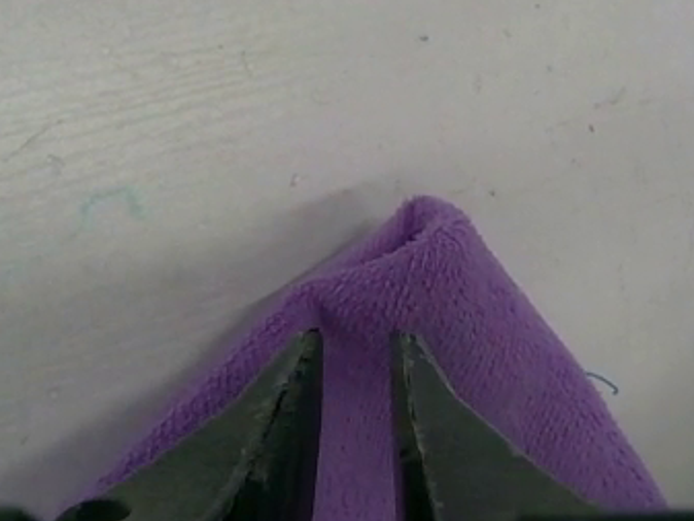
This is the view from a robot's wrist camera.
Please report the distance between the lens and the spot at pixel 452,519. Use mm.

~69 mm

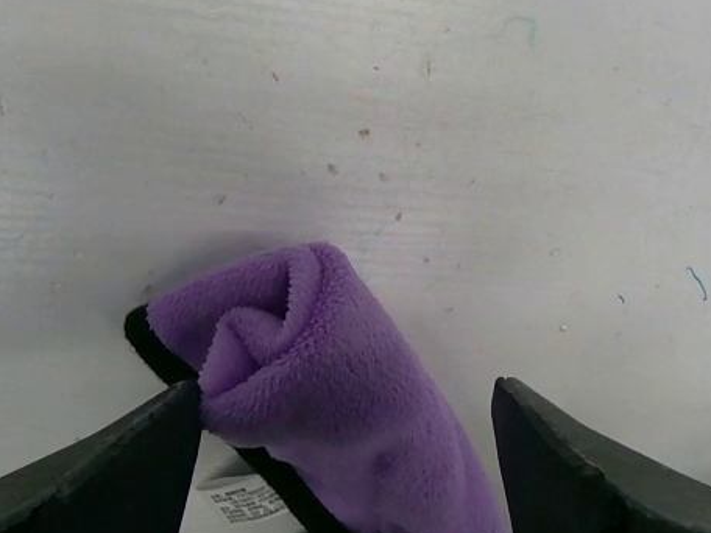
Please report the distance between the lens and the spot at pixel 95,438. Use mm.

~103 mm

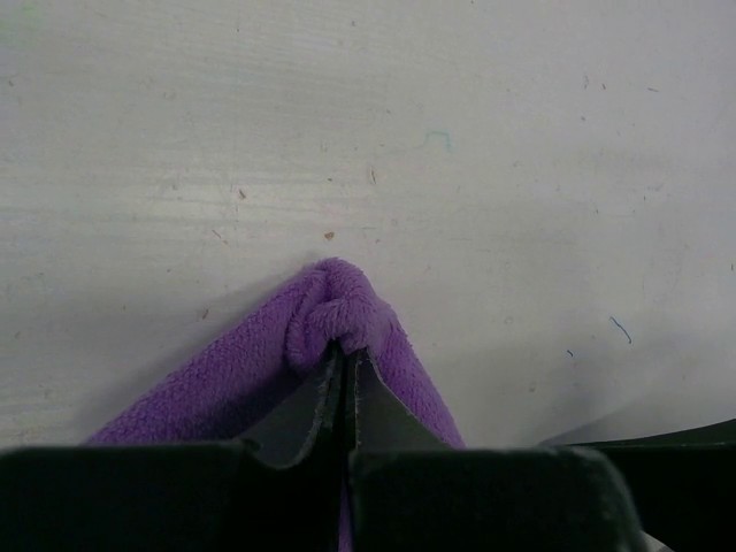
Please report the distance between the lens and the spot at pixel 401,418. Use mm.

~88 mm

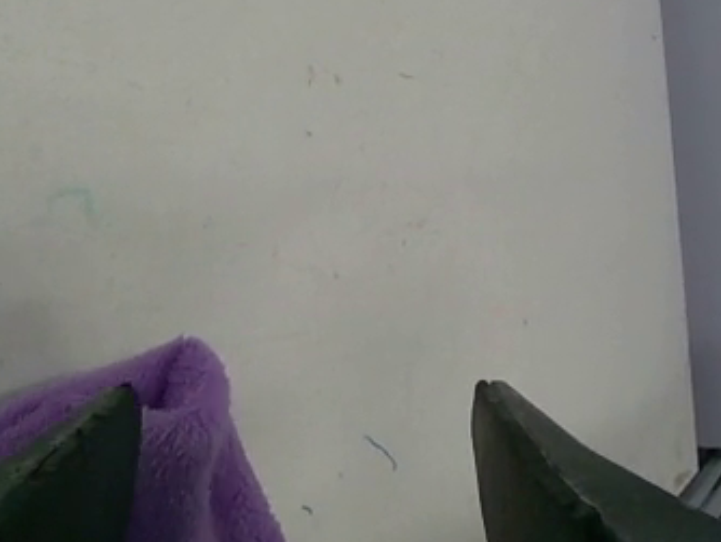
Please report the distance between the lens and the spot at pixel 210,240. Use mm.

~239 mm

